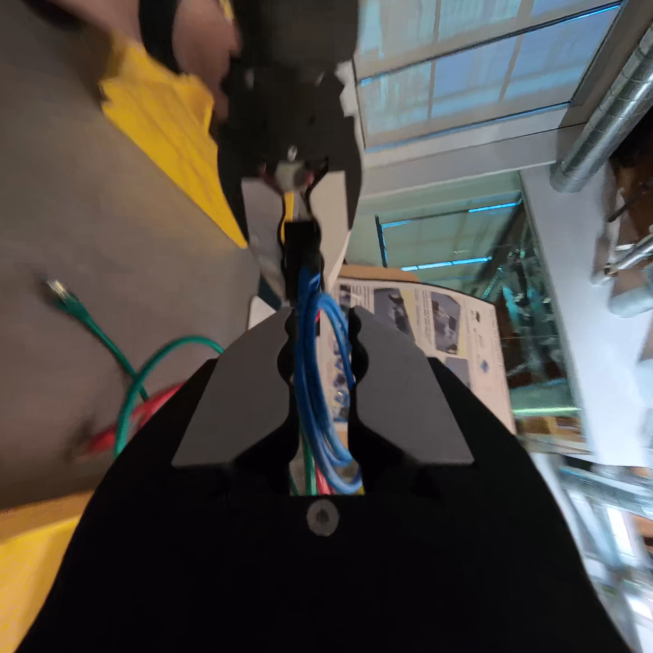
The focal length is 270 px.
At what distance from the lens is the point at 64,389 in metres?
0.248

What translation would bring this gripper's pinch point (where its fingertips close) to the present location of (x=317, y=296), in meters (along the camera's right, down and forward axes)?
(-0.004, -0.013, 0.027)

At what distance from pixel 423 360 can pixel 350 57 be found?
116mm

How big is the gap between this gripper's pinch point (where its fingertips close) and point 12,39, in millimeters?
356

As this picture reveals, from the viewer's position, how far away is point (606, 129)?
2.190 meters

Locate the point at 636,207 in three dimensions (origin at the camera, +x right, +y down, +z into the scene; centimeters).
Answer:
(291.8, -111.7, 258.2)

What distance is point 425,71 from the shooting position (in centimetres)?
249.7

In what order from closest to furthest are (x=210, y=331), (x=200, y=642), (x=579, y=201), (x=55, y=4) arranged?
(x=200, y=642), (x=55, y=4), (x=210, y=331), (x=579, y=201)

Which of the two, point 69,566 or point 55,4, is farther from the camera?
point 55,4

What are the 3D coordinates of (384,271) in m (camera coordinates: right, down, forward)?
(0.118, -0.112, 0.561)

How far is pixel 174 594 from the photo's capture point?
41 millimetres

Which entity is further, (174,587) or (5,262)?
(5,262)

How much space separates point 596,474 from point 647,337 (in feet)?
4.183

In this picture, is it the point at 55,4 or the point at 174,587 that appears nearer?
the point at 174,587

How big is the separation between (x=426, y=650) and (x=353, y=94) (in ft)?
11.308

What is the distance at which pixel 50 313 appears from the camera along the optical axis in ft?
0.792

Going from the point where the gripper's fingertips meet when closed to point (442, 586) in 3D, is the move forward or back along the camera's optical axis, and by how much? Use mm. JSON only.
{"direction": "back", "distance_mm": 103}

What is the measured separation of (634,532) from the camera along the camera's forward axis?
2.337 metres

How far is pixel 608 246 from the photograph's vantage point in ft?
8.350

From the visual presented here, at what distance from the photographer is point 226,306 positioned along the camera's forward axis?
19.11 inches

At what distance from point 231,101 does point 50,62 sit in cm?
24.6

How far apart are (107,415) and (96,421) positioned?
1.1 cm

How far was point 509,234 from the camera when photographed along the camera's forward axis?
4.506 metres

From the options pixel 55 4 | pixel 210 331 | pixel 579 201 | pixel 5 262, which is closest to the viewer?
pixel 5 262

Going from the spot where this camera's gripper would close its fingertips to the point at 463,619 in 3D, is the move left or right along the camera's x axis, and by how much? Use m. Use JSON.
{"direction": "right", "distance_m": 0.021}

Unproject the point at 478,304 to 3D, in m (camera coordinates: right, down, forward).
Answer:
(0.340, -0.050, 0.613)
